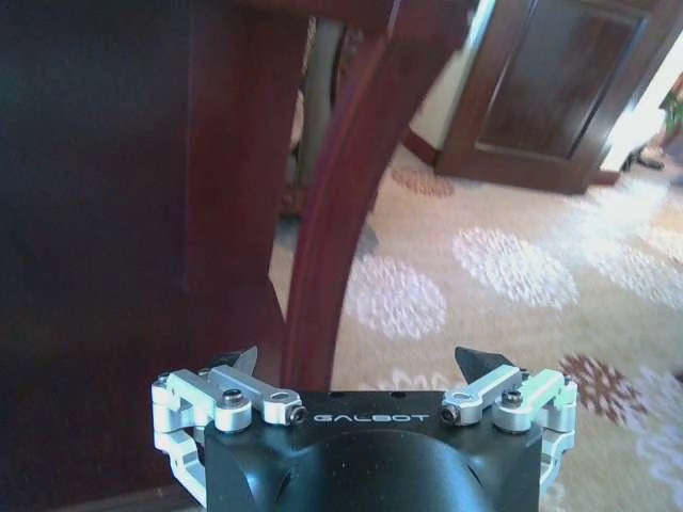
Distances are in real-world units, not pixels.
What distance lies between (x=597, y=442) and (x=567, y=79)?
4.996 feet

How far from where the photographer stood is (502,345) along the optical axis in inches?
41.88

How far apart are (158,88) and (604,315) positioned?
1345 mm

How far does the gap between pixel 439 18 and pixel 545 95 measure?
5.854 feet

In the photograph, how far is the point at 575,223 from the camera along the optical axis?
71.64 inches

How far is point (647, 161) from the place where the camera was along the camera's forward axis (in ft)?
9.844

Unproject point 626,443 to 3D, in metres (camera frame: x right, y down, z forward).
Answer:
(0.624, 0.397, 0.892)

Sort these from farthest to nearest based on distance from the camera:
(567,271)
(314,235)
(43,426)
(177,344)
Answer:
1. (567,271)
2. (177,344)
3. (43,426)
4. (314,235)

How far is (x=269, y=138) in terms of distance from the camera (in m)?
0.763

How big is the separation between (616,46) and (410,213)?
114.3 cm

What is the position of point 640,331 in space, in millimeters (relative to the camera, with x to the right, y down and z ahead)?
(917, 217, 1250)

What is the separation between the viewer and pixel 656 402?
101.5 cm

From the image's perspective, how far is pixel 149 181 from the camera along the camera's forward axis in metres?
0.747

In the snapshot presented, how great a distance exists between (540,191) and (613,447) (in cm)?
145.7

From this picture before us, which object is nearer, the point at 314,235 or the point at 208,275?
the point at 314,235

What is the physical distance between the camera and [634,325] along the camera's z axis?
1.270 meters

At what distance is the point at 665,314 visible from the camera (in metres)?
1.365

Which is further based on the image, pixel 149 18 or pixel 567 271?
pixel 567 271

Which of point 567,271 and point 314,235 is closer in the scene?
point 314,235

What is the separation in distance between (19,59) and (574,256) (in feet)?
5.527

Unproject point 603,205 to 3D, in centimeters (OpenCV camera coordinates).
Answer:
(134.5, -27.3, 209.3)

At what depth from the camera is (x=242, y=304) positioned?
0.883 metres

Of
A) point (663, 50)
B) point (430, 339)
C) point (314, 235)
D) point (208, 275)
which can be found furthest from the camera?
point (663, 50)
